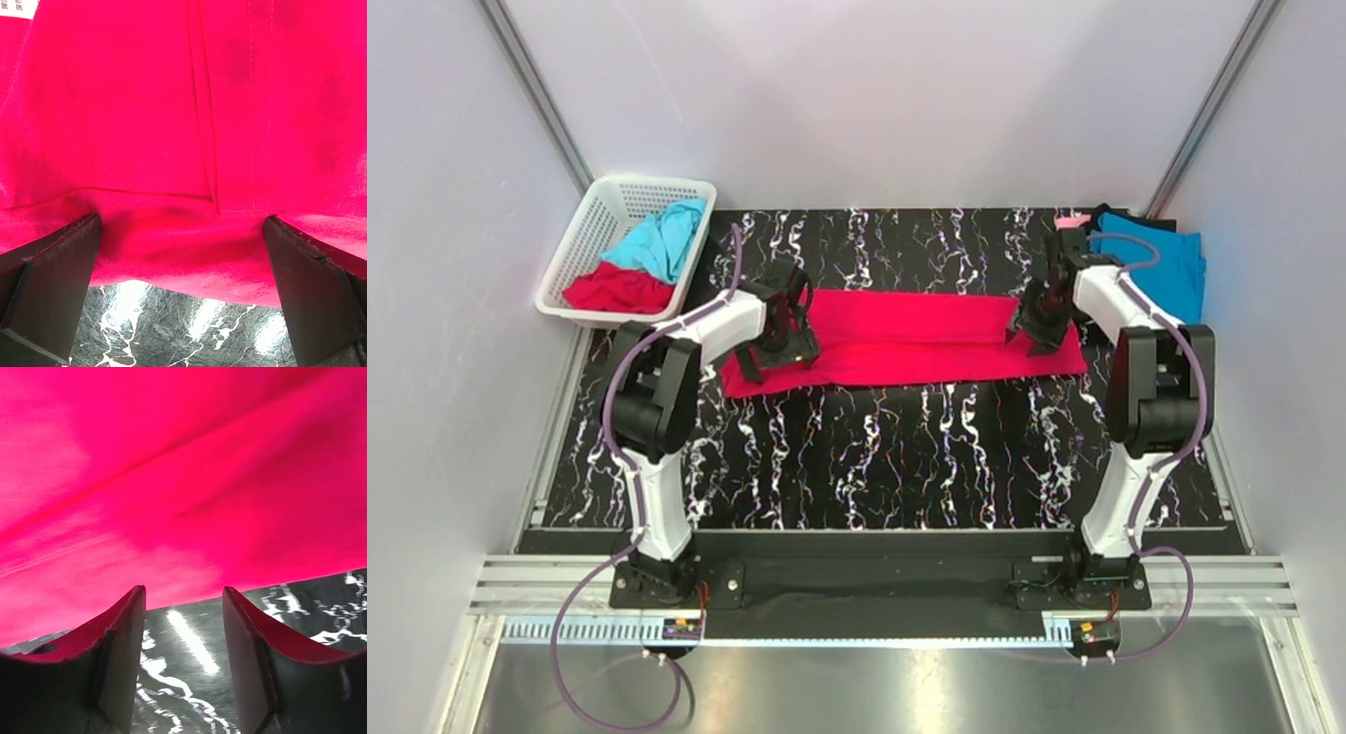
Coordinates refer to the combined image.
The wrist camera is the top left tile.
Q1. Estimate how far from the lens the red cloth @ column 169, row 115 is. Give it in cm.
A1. About 12.4 centimeters from the camera.

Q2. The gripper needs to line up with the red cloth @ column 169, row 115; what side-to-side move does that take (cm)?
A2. Best guess: 0.5 centimeters to the left.

